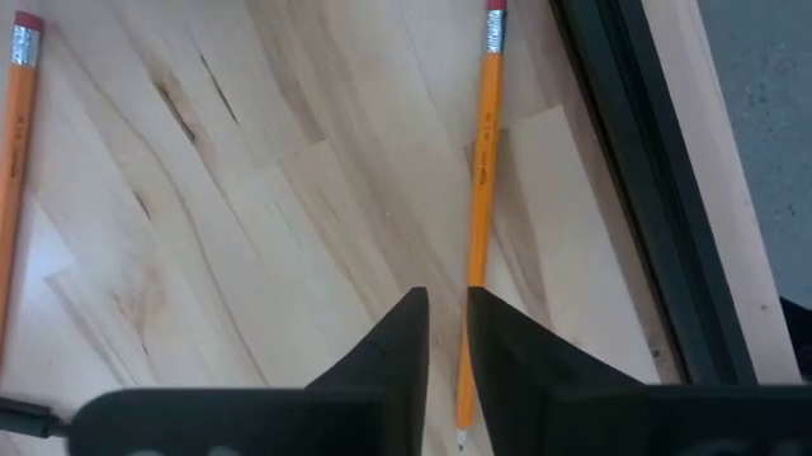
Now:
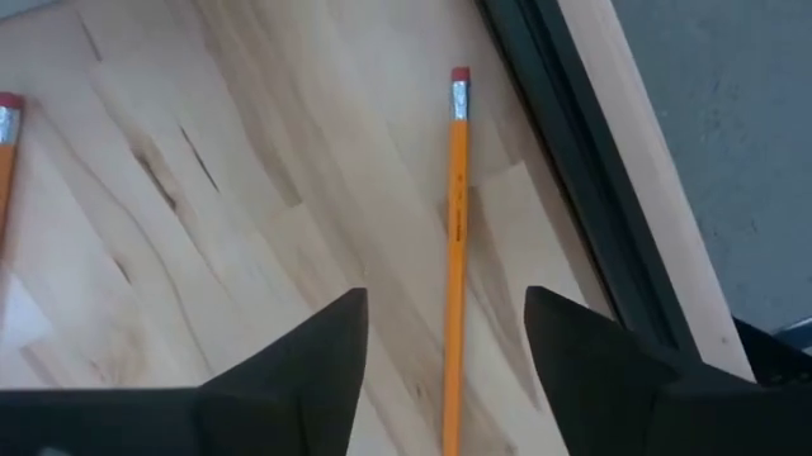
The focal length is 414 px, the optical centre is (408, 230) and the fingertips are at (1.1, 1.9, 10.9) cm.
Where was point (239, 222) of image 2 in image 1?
[258, 157]
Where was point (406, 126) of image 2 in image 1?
[437, 61]
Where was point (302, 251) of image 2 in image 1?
[322, 190]
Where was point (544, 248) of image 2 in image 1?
[576, 197]
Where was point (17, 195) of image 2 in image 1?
[38, 123]
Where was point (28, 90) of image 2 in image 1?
[48, 13]
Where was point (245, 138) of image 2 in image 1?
[267, 69]
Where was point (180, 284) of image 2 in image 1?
[199, 219]
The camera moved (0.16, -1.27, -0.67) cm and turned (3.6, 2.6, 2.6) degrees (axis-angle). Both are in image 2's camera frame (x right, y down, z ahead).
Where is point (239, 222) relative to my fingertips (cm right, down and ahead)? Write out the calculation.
In image 1: (258, 157)
Lens distortion: small
With the camera's turn undone = (258, 157) rotated by (-3.6, -2.6, -2.6) degrees = (235, 190)
Parallax in y = 190 − 222 = -32 px
Pixels from centre = 190 − 230 = -40 px
Depth = (focal length × move down − pixels from centre × move ahead) / parallax = (414 × (-1.27) − (-40) × (-0.67)) / (-32) = (-525.78 − 26.8) / (-32) = -552.58 / (-32) = 17.3 cm
Right of the camera = (x − centre x) × depth / focal length = (239 − 408) × 17.3 / 414 = -7.1 cm
Down from the camera = (y − centre y) × depth / focal length = (222 − 230) × 17.3 / 414 = -0.3 cm
From the fingertips = (right, down, depth) − fingertips = (-7.1, -0.3, 17.3) − (1.1, 1.9, 10.9) = (-8.2, -2.2, 6.4) cm
Between the fingers? no
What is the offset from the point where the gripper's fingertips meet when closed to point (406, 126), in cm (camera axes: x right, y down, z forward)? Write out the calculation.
In image 1: (437, 61)
Lens distortion: small
With the camera's turn undone = (437, 61) rotated by (-3.6, -2.6, -2.6) degrees = (411, 90)
Parallax in y = 90 − 126 = -36 px
Pixels from centre = 90 − 230 = -140 px
Depth = (focal length × move down − pixels from centre × move ahead) / parallax = (414 × (-1.27) − (-140) × (-0.67)) / (-36) = (-525.78 − 93.8) / (-36) = -619.58 / (-36) = 17.2 cm
Right of the camera = (x − centre x) × depth / focal length = (406 − 408) × 17.2 / 414 = -0.1 cm
Down from the camera = (y − centre y) × depth / focal length = (126 − 230) × 17.2 / 414 = -4.3 cm
From the fingertips = (right, down, depth) − fingertips = (-0.1, -4.3, 17.2) − (1.1, 1.9, 10.9) = (-1.2, -6.2, 6.3) cm
Between the fingers? no
